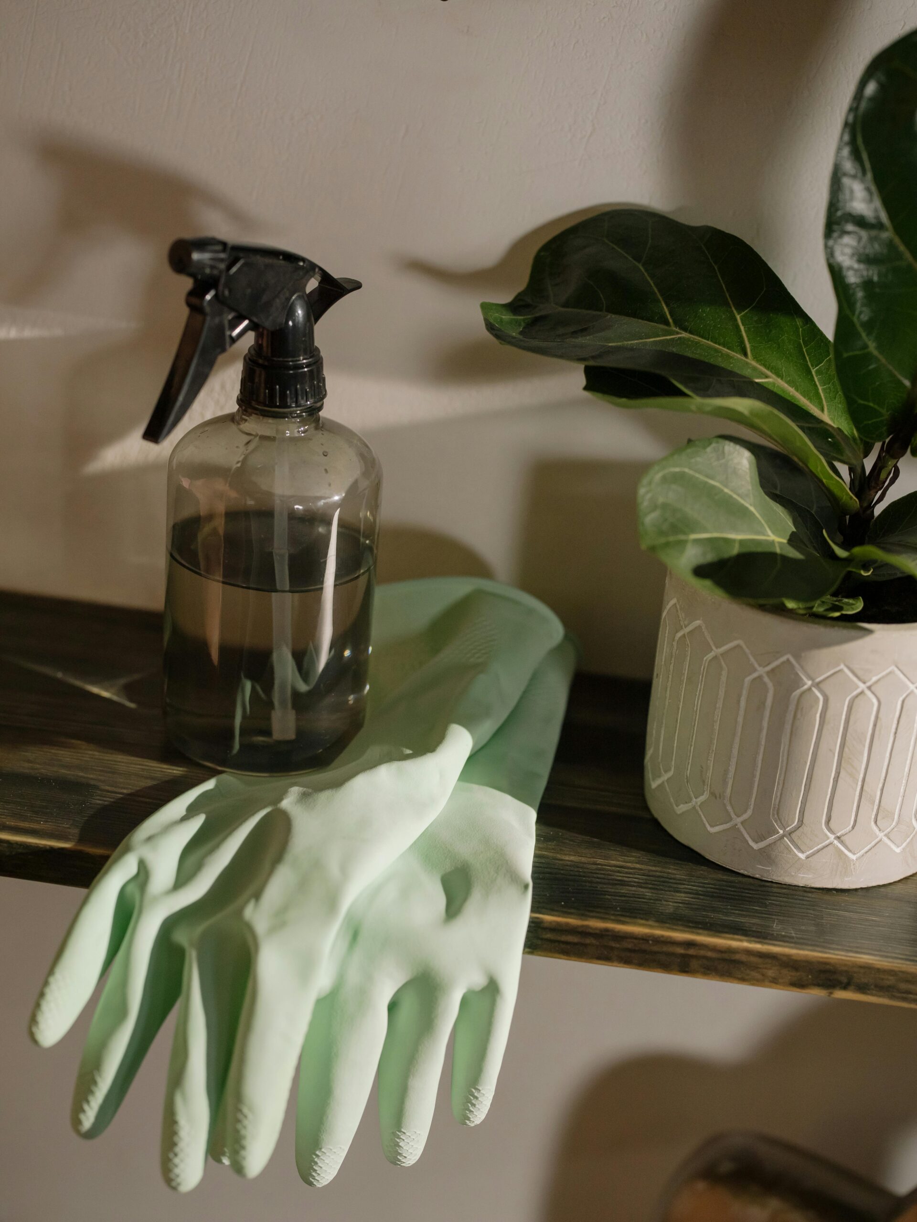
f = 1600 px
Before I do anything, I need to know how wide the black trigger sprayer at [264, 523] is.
3.3 in
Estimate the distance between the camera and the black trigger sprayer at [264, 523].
25.6 in
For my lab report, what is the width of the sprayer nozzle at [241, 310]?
3.3 in
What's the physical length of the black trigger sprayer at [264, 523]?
8.5 in
